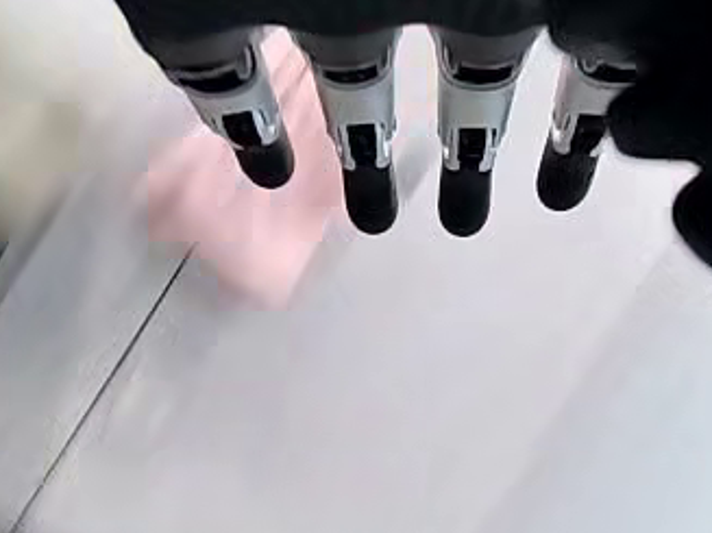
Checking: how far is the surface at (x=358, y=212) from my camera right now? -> approx. 0.217 m
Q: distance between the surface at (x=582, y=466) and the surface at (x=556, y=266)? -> approx. 0.369 m
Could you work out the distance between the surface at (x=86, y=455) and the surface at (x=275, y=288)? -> approx. 0.369 m
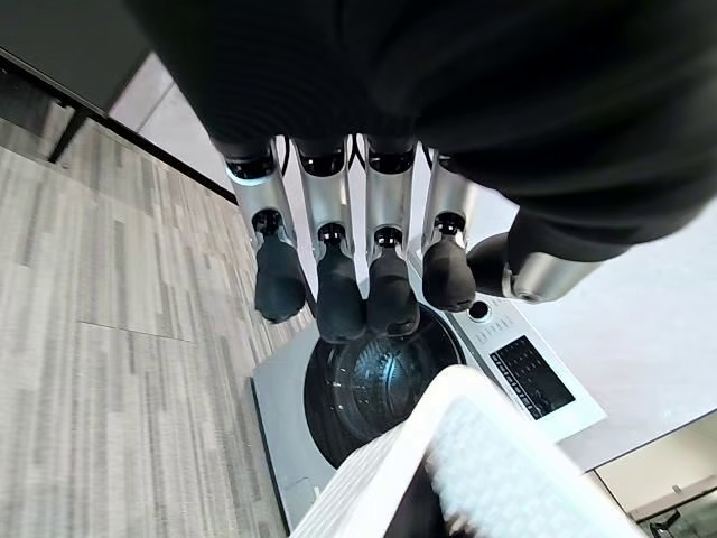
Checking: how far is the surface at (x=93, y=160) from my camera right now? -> approx. 1.055 m
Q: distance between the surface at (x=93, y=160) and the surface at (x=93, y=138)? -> approx. 0.113 m
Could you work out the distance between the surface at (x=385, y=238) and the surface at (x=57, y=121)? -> approx. 1.374 m
